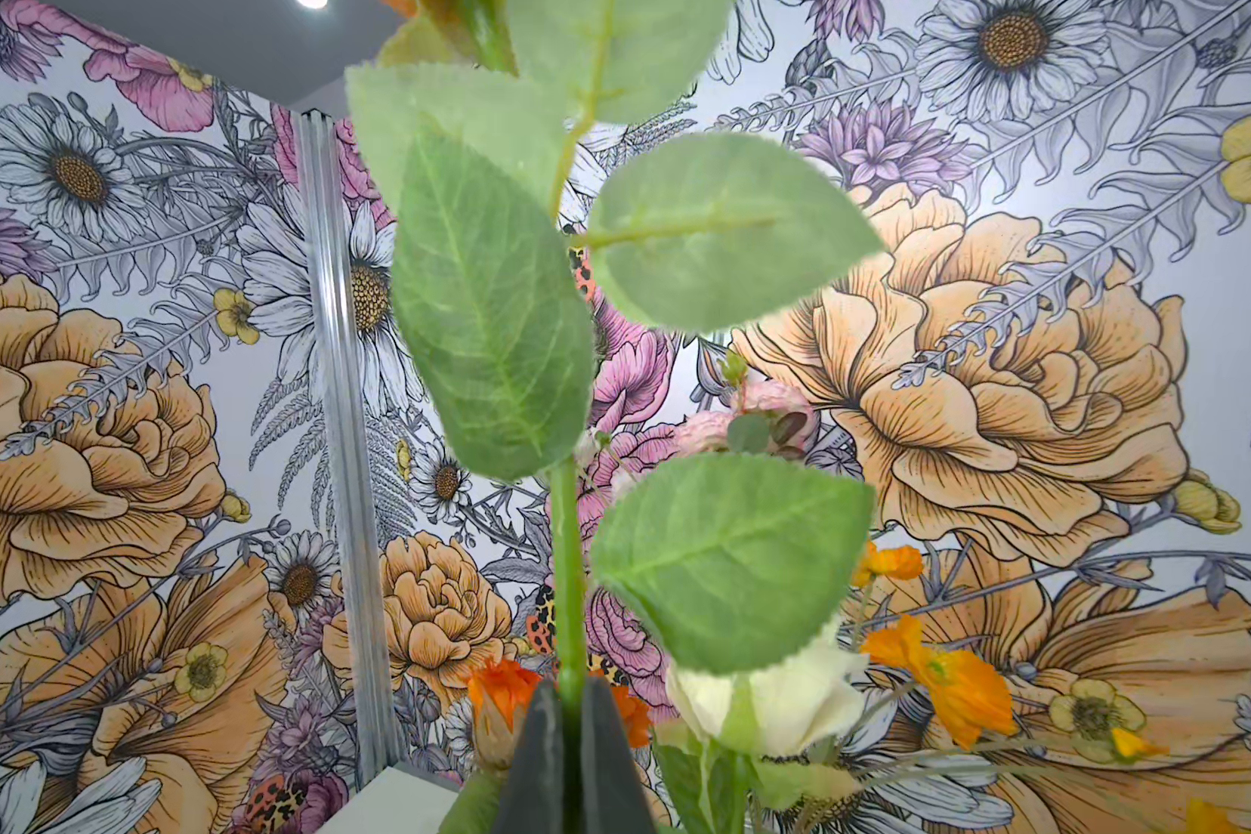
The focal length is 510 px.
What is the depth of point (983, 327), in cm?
43.9
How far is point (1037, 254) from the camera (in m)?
0.419
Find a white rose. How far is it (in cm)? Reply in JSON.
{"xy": [805, 698], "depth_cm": 18.0}
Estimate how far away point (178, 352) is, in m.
0.589
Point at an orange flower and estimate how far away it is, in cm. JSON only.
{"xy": [961, 679], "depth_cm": 28.2}
